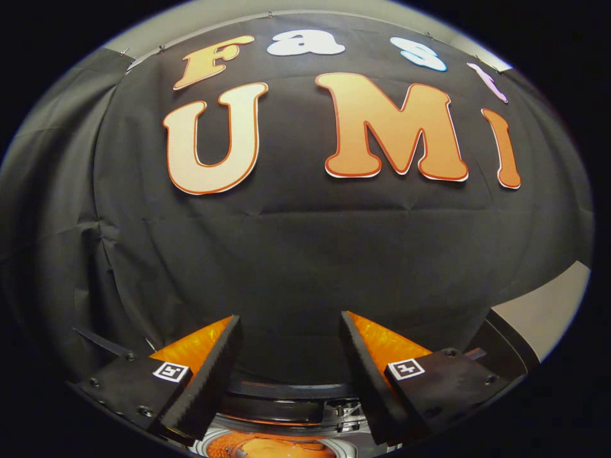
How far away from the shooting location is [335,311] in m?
0.509

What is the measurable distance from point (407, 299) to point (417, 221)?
237mm

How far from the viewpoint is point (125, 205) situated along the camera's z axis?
0.467 m

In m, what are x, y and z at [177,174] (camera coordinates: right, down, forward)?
(-0.344, -0.175, 0.473)

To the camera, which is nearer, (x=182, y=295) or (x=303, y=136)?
(x=303, y=136)

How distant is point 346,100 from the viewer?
397 mm

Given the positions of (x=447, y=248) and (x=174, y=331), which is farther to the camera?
(x=174, y=331)

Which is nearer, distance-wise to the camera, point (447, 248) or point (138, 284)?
point (447, 248)

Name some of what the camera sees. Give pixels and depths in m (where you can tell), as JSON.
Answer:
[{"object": "pale wall strip", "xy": [548, 312]}, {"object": "black cloth wall", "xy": [287, 254], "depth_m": 0.491}, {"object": "washing machine", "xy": [287, 406]}]

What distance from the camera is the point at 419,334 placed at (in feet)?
1.649

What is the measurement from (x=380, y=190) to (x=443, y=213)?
0.592 ft

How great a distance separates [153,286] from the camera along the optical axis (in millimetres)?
555

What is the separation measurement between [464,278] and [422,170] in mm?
366

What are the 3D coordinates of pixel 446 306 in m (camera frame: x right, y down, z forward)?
(0.426, 0.257, 0.475)

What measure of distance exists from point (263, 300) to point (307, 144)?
0.467 meters

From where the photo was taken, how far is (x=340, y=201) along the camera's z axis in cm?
45.3

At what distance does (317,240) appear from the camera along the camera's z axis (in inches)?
18.74

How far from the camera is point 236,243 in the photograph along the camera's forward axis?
50.1 cm
